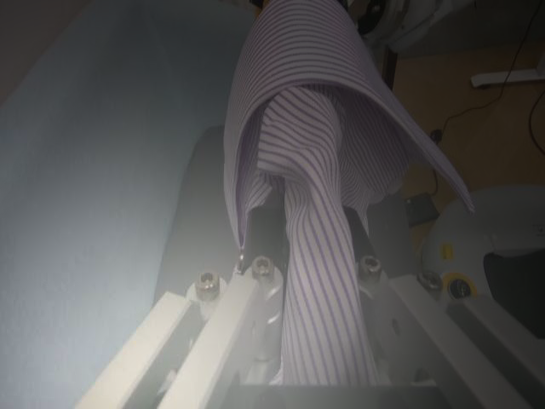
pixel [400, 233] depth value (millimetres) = 627
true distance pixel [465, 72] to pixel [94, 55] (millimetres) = 1625
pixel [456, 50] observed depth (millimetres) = 1481
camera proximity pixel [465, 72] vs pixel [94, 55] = pixel [94, 55]
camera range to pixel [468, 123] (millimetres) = 1260
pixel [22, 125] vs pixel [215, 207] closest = pixel [22, 125]
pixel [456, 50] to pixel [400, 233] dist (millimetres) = 1300
